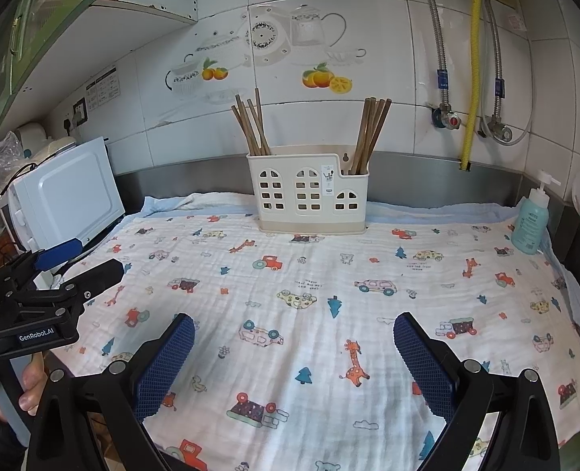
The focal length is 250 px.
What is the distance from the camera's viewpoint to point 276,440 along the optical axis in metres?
0.15

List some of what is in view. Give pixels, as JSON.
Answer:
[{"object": "teal pump bottle", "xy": [532, 218]}, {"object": "white microwave", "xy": [64, 198]}]

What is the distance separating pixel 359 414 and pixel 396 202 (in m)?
0.44

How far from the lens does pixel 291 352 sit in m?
0.24

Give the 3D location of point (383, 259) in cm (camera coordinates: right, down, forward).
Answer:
(14.1, 3.5, 35.2)

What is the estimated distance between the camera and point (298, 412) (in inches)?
7.01

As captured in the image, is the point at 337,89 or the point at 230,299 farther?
the point at 337,89

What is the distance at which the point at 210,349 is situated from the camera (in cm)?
24.5

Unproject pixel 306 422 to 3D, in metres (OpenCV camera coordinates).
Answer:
(0.014, 0.161, 0.169)

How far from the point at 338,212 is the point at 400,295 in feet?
0.57

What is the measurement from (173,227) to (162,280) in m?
0.18

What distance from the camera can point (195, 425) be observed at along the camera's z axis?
0.17 metres

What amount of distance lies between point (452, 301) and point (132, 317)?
17.20 inches

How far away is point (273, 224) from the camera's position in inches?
17.37

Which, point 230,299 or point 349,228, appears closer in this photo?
point 230,299

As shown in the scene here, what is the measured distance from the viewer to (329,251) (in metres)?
0.38

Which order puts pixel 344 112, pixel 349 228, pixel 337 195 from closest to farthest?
pixel 337 195 → pixel 349 228 → pixel 344 112

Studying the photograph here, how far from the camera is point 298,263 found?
1.200ft
